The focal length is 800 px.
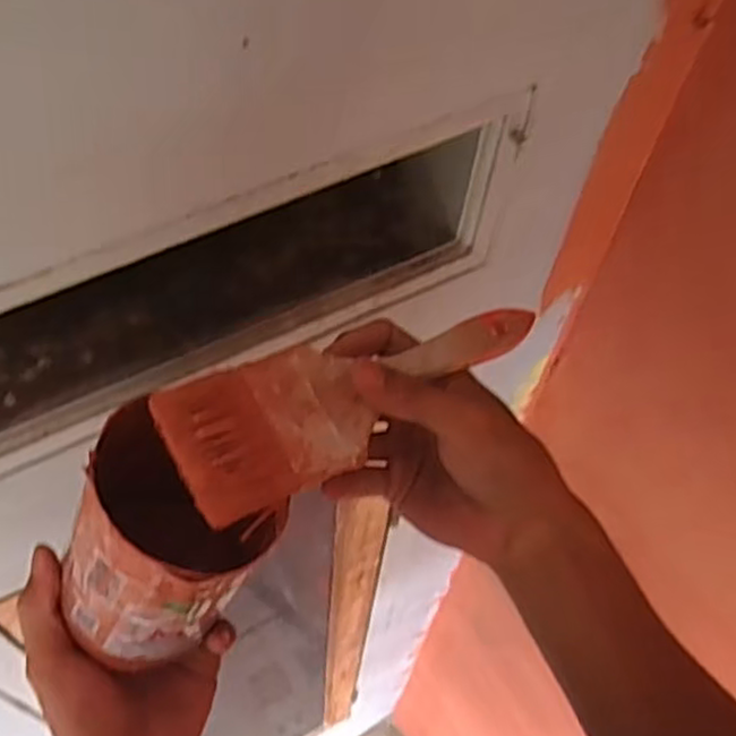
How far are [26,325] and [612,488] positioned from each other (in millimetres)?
584

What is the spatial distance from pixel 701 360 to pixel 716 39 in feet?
0.80

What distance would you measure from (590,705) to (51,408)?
1.147ft

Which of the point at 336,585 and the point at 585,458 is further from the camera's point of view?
the point at 336,585

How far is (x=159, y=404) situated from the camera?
33.9 cm

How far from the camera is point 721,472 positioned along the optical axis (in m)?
0.69

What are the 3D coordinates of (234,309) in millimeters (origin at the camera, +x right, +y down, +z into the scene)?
(-88, -38, 528)

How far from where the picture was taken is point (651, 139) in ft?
1.95

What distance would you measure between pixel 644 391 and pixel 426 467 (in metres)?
0.39

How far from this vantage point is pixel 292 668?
7.518 ft

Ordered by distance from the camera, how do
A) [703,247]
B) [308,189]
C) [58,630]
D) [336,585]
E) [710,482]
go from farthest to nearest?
[336,585], [710,482], [703,247], [308,189], [58,630]

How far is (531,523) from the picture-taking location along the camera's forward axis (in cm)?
37.5

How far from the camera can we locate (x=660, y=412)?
0.72m

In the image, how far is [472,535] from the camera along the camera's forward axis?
39.0 cm

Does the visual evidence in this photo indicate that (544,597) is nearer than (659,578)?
Yes

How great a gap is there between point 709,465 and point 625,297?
16.5cm

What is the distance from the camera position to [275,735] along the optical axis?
2.31 m

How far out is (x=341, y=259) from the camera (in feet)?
1.82

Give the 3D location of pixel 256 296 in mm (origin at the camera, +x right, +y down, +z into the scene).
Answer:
(-75, -48, 535)

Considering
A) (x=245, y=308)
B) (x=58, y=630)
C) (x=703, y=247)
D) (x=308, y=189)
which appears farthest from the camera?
(x=703, y=247)

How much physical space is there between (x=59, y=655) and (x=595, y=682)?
0.27 meters

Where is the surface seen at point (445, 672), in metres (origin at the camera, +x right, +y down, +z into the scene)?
(0.178, 0.702, 1.824)

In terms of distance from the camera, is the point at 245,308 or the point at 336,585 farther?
the point at 336,585
